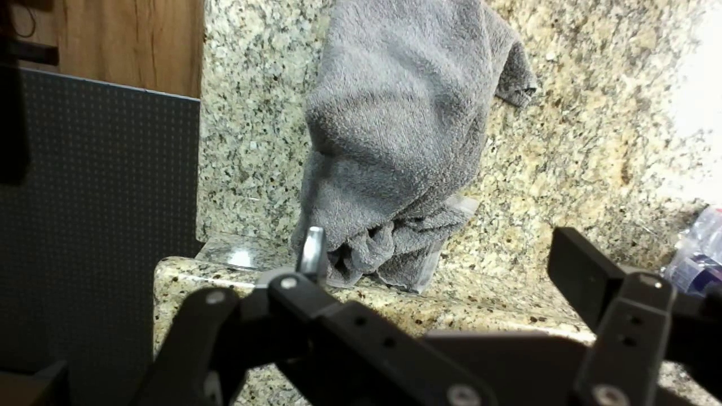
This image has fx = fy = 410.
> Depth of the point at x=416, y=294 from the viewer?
460 mm.
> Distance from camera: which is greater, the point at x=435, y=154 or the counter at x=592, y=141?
The counter at x=592, y=141.
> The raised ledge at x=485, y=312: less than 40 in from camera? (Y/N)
Y.
